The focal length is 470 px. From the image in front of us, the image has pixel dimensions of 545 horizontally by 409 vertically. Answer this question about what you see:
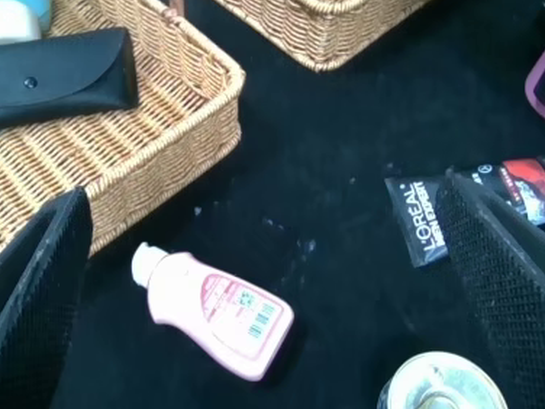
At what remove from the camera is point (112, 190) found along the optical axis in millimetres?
302

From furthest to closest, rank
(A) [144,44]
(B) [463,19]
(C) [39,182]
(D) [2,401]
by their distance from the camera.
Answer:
1. (B) [463,19]
2. (A) [144,44]
3. (C) [39,182]
4. (D) [2,401]

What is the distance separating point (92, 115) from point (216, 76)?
4.61 inches

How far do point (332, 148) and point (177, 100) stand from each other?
14.1 centimetres

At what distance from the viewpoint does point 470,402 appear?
0.889 ft

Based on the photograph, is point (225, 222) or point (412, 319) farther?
point (225, 222)

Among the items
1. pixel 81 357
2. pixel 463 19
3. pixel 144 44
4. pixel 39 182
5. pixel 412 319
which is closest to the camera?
pixel 81 357

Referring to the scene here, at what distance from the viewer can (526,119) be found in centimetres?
43.1

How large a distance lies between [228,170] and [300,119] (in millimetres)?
83

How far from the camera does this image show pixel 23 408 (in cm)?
7.7

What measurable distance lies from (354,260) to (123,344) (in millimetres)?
173

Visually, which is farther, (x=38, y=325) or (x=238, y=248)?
(x=238, y=248)

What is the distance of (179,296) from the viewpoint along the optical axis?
0.297 m

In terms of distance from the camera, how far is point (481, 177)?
0.357m

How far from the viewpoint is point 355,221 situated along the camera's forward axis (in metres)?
0.367

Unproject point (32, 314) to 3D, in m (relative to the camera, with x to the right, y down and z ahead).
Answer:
(-0.044, 0.020, 0.082)

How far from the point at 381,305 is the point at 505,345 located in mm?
236

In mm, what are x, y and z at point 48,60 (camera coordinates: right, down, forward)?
(-184, -119, 369)

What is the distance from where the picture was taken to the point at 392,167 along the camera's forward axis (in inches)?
15.52

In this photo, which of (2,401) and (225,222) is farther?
(225,222)

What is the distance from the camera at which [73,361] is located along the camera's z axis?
11.62 inches

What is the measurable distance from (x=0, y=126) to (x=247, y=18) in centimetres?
25.5

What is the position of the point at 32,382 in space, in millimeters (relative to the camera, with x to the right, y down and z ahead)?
(-44, 33, 81)
